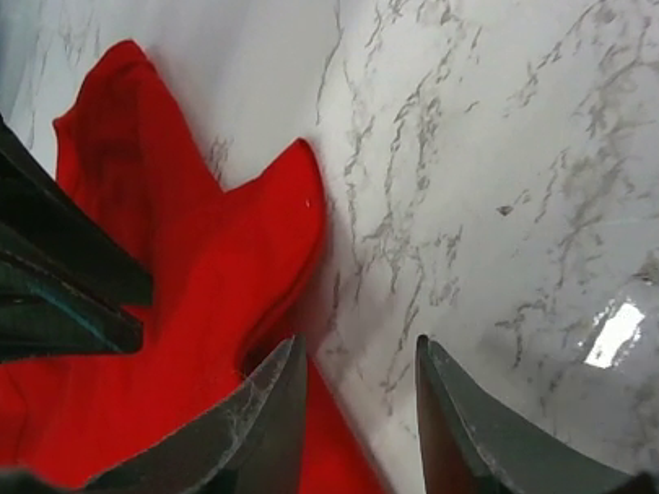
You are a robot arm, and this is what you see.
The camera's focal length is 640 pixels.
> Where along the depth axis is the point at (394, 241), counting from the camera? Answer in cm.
The depth is 17 centimeters.
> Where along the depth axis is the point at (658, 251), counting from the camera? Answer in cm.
The depth is 12 centimeters.
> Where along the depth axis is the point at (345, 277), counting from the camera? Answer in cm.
The depth is 19 centimeters.
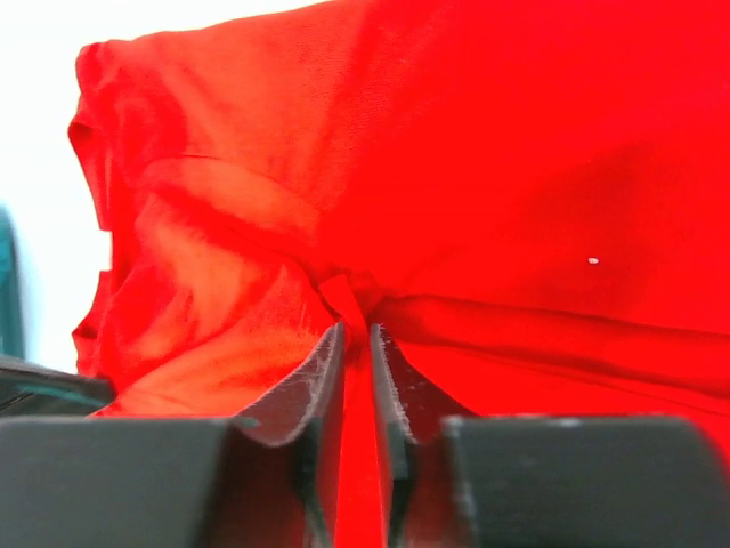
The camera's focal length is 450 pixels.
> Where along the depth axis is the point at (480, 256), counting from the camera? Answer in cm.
The depth is 15 centimeters.
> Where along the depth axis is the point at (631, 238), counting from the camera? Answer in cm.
The depth is 13 centimeters.
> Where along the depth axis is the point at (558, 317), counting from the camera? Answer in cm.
The depth is 14 centimeters.
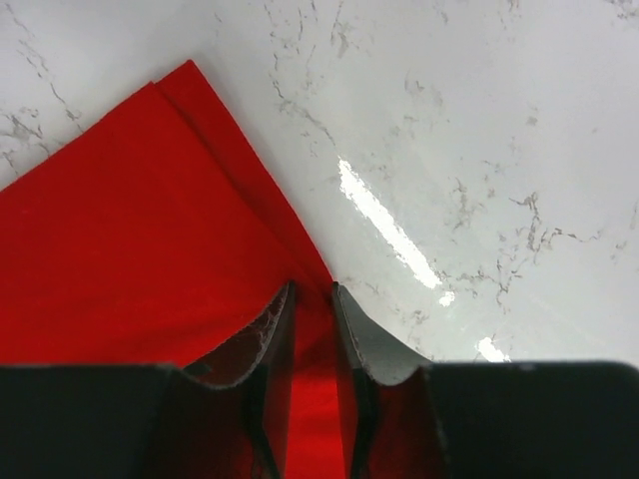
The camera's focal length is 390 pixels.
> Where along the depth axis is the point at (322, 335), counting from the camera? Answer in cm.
The depth is 16 centimeters.
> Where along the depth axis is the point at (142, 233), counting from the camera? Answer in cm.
The depth is 14 centimeters.
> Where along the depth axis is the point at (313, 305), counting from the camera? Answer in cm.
The depth is 15 centimeters.
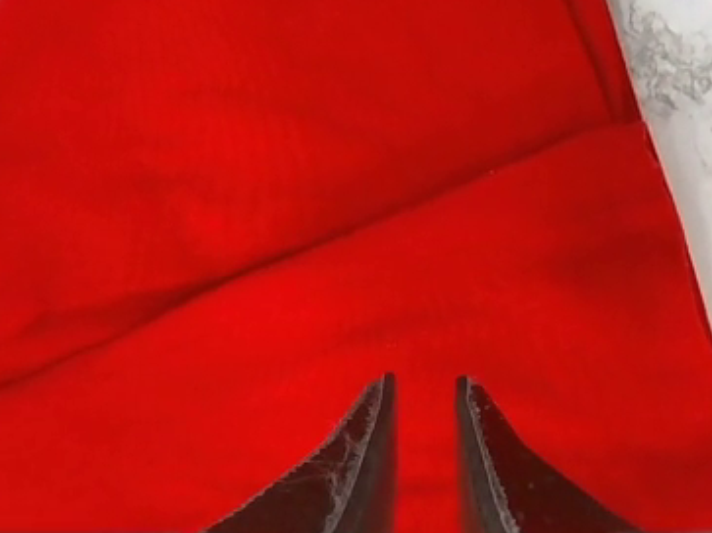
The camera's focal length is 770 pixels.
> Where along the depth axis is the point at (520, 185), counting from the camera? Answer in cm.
The depth is 20 centimeters.
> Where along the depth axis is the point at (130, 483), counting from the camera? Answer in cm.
The depth is 28 centimeters.
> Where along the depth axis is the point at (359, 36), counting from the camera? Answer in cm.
The depth is 22 centimeters.
